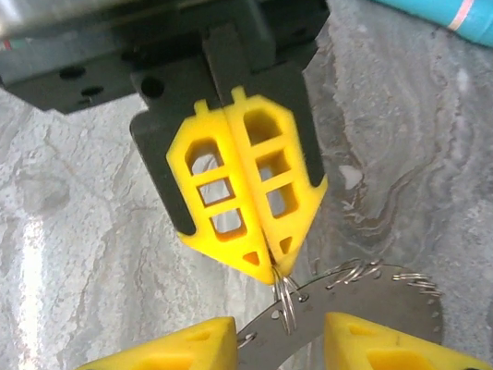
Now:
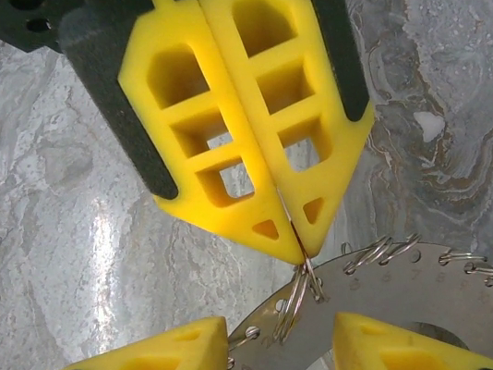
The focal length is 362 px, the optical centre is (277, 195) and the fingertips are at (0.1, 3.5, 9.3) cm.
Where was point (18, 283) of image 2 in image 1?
out of view
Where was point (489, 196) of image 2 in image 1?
[392, 233]
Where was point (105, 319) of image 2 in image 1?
[79, 332]
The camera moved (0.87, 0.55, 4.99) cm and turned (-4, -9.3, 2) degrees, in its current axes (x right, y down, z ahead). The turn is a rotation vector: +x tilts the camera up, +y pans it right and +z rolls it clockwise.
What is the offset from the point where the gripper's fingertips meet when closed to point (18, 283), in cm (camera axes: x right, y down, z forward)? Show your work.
Match in image 1: out of view, so can't triangulate
Depth by eye ≈ 18.4 cm
Right of the camera ≈ -13.4 cm
Down from the camera ≈ 4.5 cm
Offset = (right, down, depth) − fingertips = (-13.4, 4.5, 18.4) − (0.1, 3.5, 9.3) = (-13.5, 1.0, 9.1) cm
Would the fingertips close on that exact spot? no
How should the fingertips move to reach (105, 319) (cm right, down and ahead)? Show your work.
Match in image 1: (79, 332)
Lens distortion: small
Corrected for the turn = (79, 332) rotated by (4, 9.3, -2) degrees = (157, 301)
Disparity in x = 157 − 105 = 52 px
Pixels from centre = 157 − 277 = -120 px
Depth = (focal length × move right − pixels from centre × move ahead) / disparity = (362 × 0.87 − (-120) × 4.99) / 52 = (314.94 − (-598.8)) / 52 = 913.74 / 52 = 17.6 cm
Right of the camera = (x − centre x) × depth / focal length = (105 − 277) × 17.6 / 362 = -8.4 cm
Down from the camera = (y − centre y) × depth / focal length = (319 − 195) × 17.6 / 362 = 6.0 cm
Offset = (right, down, depth) − fingertips = (-8.4, 6.0, 17.6) − (0.1, 3.5, 9.3) = (-8.5, 2.5, 8.3) cm
Would the fingertips close on that exact spot? no
